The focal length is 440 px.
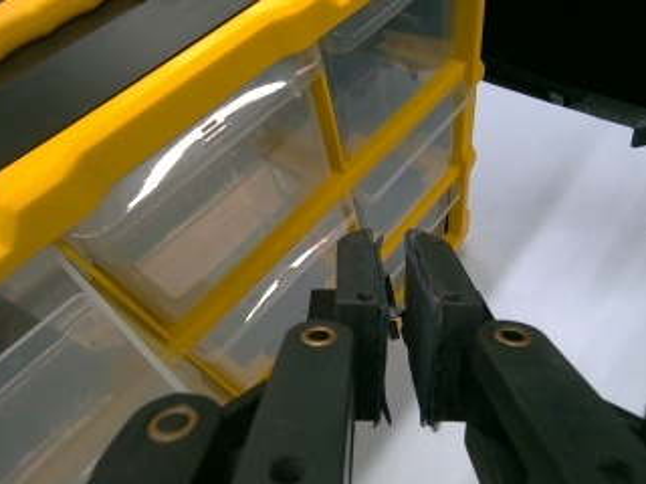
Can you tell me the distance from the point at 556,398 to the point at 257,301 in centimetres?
18.1

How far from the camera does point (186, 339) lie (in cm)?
20.2

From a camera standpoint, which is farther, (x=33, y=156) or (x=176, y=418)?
(x=33, y=156)

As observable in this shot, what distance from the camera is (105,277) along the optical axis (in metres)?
0.161

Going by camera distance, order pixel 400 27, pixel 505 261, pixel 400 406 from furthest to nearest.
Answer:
1. pixel 505 261
2. pixel 400 406
3. pixel 400 27

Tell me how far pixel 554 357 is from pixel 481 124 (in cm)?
53.2

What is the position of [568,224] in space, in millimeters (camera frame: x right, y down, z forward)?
(252, -18, 436)

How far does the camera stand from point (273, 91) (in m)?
0.166

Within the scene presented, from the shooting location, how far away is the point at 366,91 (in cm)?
22.5

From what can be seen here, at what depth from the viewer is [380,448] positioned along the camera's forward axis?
13.86 inches

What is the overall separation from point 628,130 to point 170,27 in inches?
20.84

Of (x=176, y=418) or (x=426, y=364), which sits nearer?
(x=176, y=418)

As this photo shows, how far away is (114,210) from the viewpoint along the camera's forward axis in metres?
0.142

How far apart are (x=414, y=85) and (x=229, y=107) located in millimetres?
141

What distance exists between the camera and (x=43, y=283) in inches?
5.64

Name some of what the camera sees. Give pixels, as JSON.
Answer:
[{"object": "clear drawer", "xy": [275, 307]}]

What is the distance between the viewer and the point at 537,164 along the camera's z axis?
1.598ft

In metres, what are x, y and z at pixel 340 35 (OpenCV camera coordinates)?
(0.007, -0.084, 0.178)
